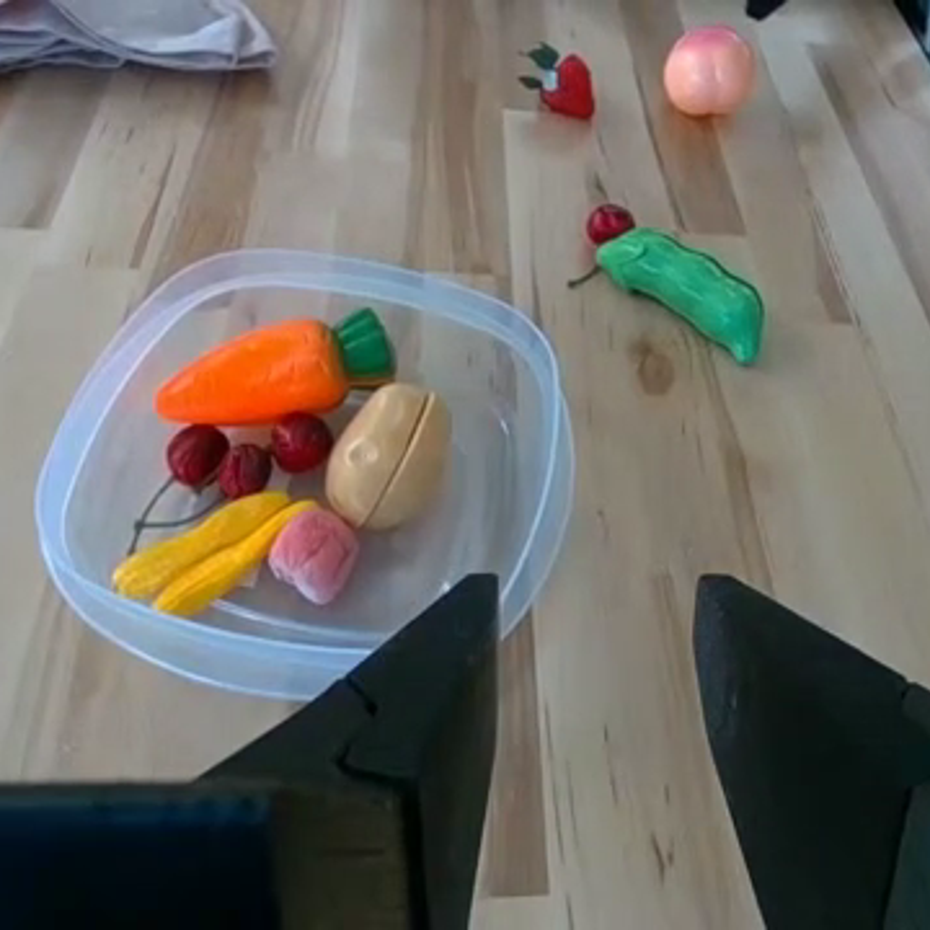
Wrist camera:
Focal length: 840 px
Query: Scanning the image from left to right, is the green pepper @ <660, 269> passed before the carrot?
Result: no
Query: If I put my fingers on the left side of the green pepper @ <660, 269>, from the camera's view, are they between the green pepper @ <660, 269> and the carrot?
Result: yes
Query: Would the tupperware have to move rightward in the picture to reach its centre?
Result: yes
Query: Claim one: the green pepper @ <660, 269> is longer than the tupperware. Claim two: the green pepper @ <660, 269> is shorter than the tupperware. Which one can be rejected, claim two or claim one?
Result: claim one
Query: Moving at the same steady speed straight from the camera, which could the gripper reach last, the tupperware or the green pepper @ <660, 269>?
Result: the green pepper
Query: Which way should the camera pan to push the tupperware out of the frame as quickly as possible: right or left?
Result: right
